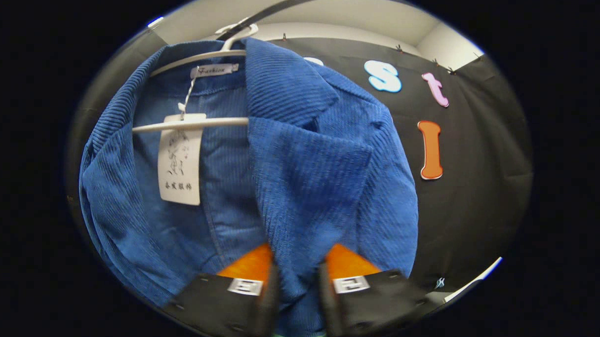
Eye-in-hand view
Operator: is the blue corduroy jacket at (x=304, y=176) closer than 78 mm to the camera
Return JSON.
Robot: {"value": false}
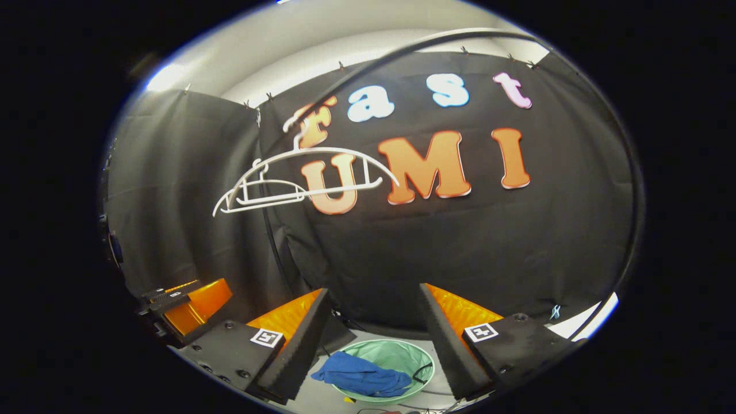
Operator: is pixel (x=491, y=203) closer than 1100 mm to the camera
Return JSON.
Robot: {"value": true}
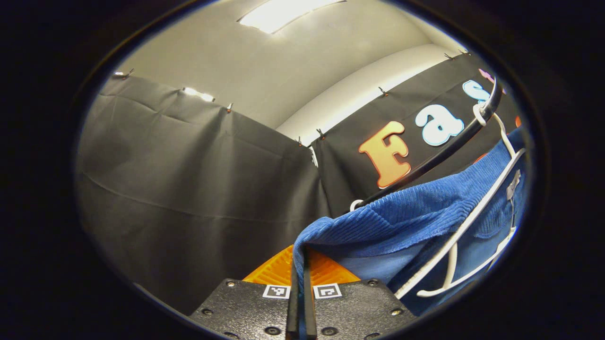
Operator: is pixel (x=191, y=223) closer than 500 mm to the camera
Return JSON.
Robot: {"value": true}
